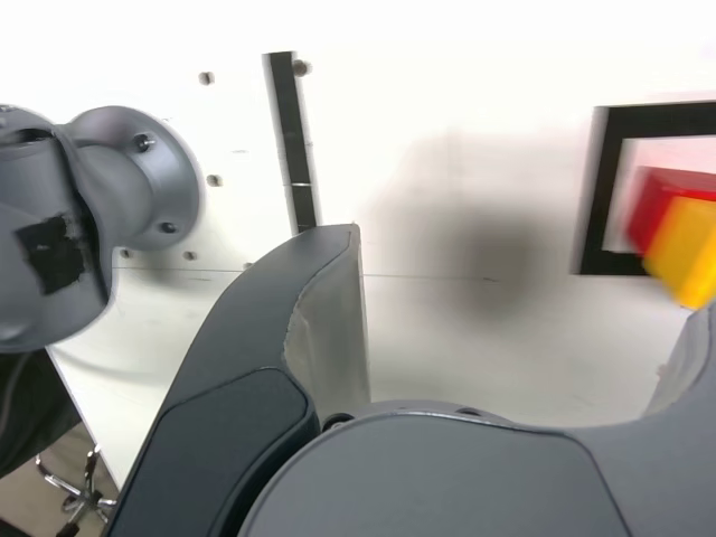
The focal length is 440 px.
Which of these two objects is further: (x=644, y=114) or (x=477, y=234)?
(x=477, y=234)

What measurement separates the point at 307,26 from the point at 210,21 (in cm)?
5.9

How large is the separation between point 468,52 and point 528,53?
32mm

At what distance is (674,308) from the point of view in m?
0.286

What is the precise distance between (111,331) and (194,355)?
0.380 meters

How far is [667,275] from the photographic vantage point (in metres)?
0.214

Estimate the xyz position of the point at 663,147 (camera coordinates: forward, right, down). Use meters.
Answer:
(0.242, 0.173, -0.068)

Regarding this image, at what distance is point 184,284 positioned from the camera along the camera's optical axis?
1.175 feet

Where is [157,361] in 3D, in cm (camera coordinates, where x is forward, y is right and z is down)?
(40.9, -18.6, 8.7)

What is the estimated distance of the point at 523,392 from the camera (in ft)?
1.122

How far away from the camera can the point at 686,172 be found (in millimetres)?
240

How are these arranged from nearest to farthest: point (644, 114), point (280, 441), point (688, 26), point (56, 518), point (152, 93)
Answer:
point (280, 441) → point (688, 26) → point (644, 114) → point (152, 93) → point (56, 518)

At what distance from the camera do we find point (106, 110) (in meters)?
0.287

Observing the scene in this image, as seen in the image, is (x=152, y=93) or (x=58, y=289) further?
(x=152, y=93)

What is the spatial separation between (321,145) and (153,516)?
0.250m

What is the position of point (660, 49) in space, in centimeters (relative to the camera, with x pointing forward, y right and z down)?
(22.2, 15.7, -11.2)

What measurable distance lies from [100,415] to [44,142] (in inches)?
14.23

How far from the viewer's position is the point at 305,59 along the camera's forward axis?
0.258m

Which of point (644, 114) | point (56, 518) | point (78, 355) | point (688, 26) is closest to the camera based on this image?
point (688, 26)

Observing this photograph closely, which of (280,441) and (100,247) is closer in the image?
(280,441)

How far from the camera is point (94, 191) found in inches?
9.77

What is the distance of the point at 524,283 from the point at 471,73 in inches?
5.56

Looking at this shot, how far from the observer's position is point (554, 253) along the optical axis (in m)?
0.284
